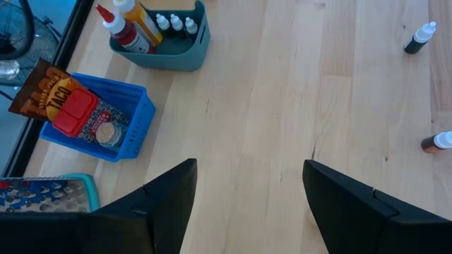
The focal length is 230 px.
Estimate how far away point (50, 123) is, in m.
0.348
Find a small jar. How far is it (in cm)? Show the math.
Pixel: (110, 132)
Edge pixels: (97, 130), (123, 138)
Size in the image = √((123 - 97)² + (138 - 130)²) = 27 px
Actual size ≈ 3.7 cm
Depth = focal length × actual size / size in the image = 230 × 3.7 / 27 = 31.5 cm
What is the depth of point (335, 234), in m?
0.080
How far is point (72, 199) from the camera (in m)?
0.331
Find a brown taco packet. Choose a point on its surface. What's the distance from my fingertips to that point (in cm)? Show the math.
Where the fingertips would meet: at (249, 169), depth ≈ 11.0 cm
Brown taco packet: at (49, 85), depth ≈ 31.2 cm
Ahead = object depth - fingertip depth = 31.2 - 11.0 = 20.2 cm
Right of the fingertips ≈ -25.6 cm
Down from the fingertips ≈ -8.0 cm
Total distance = √(ahead² + right² + down²) = √(20.2² + (-25.6)² + (-8.0)²) = 33.6 cm
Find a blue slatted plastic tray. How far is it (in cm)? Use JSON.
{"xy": [126, 95], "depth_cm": 36.0}
